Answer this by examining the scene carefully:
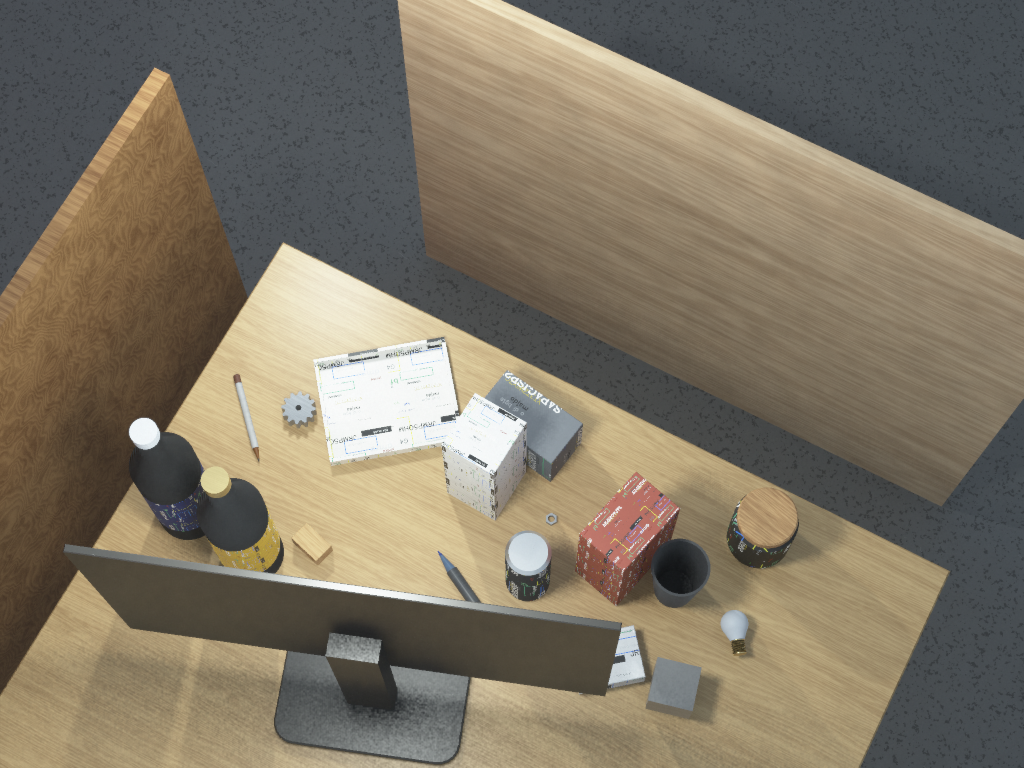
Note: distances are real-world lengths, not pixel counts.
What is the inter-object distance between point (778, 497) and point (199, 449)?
71.0 cm

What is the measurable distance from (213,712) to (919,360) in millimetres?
1081

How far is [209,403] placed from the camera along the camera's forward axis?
7.604 ft

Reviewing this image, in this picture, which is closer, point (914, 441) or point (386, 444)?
point (386, 444)

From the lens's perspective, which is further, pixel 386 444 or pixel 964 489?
pixel 964 489

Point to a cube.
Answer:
[673,688]

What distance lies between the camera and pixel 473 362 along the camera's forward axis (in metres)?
2.336

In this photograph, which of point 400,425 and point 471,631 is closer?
point 471,631

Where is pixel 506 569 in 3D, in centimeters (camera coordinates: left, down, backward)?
(0.6, 21.5, -215.4)

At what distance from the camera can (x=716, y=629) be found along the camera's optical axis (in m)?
2.218

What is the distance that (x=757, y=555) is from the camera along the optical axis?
2185mm

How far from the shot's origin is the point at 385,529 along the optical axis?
7.419 ft

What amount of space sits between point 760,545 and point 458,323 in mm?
1079

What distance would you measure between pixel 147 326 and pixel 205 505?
0.440 meters

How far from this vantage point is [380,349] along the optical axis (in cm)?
232.6

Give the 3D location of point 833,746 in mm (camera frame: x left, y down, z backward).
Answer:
(-375, 423, -2170)

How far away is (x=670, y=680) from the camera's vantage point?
2145 mm

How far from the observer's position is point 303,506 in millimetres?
2272
